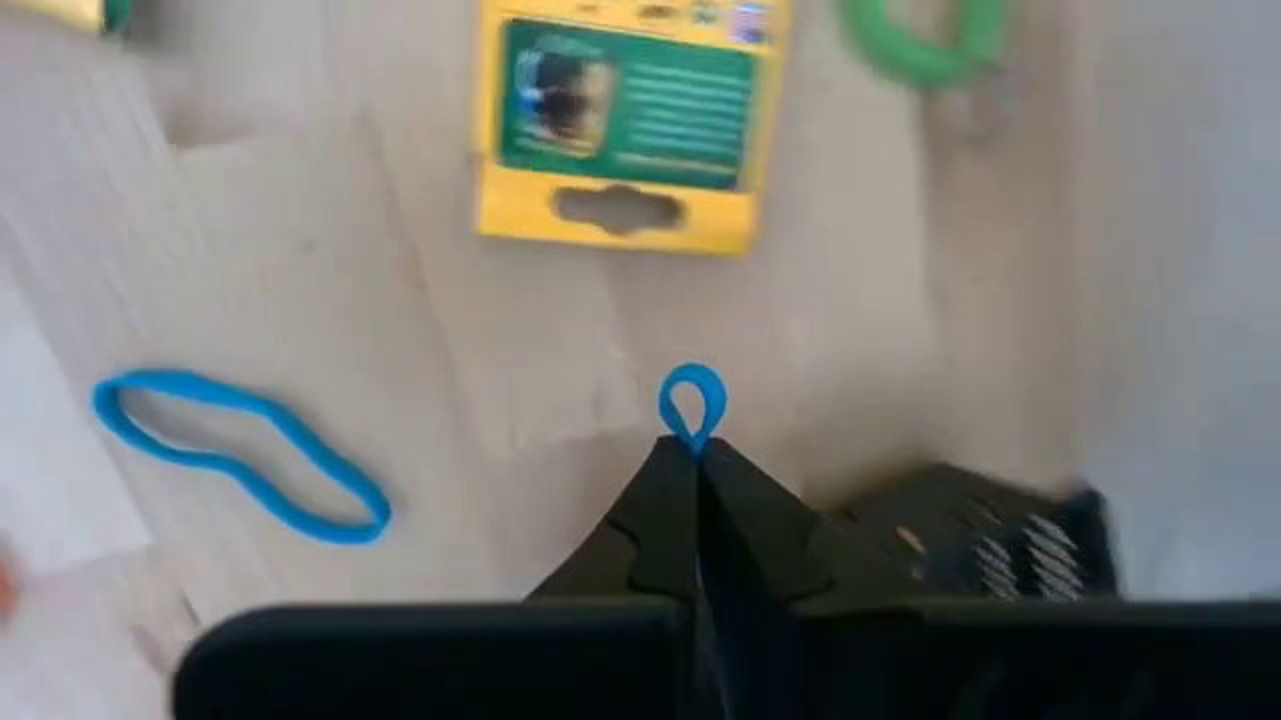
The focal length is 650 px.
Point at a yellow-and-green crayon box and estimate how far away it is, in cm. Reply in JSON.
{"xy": [629, 83], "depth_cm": 15.4}
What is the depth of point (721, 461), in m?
0.09
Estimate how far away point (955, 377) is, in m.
0.20
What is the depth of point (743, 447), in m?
0.20
